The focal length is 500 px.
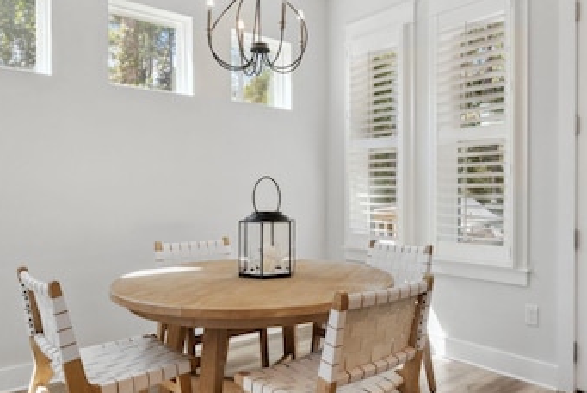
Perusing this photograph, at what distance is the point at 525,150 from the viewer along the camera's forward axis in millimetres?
2797

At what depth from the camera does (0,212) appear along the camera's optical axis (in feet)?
9.41

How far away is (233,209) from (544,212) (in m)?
2.12

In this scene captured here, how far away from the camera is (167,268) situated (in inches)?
104

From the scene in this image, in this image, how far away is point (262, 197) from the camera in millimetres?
3901

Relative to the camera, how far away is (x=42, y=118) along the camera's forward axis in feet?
9.80

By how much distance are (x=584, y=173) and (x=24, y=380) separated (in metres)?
3.28

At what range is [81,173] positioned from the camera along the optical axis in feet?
10.2

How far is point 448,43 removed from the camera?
3.22m

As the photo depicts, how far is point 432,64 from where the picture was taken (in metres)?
3.34

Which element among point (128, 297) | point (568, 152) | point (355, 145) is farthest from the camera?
point (355, 145)

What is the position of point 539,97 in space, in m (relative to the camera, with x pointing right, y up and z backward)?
(1.42, 0.57, -2.73)

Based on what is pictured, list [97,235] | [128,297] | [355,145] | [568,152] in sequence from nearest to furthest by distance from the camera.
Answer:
1. [128,297]
2. [568,152]
3. [97,235]
4. [355,145]

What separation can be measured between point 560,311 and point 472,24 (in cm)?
182

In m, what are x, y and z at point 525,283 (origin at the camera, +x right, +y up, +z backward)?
(1.37, -0.51, -2.80)

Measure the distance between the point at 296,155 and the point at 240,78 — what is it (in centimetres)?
76

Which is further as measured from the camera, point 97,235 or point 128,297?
point 97,235

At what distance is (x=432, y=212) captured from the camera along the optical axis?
3.33m

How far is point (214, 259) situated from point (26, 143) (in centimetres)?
121

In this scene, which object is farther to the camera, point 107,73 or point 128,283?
point 107,73

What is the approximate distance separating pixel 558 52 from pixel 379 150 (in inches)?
58.6

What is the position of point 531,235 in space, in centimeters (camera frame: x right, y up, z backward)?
(139, -23, -279)

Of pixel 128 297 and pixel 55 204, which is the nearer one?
pixel 128 297
